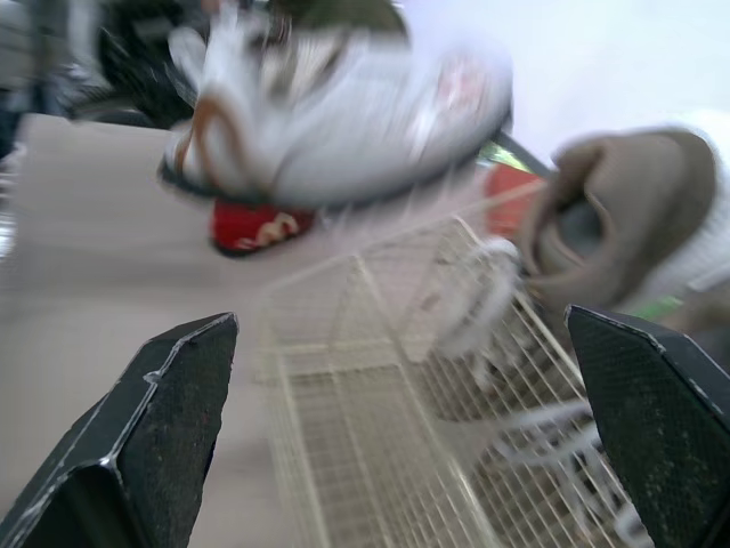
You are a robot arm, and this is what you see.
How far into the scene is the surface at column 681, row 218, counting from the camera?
Its depth is about 20 cm.
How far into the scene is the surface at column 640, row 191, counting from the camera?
Its depth is about 20 cm.
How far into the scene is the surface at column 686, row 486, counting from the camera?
Its depth is about 6 cm.
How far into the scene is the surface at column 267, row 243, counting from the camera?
Its depth is about 47 cm.
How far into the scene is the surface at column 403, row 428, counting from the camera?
Its depth is about 36 cm.
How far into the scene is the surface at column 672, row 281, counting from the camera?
Its depth is about 22 cm.
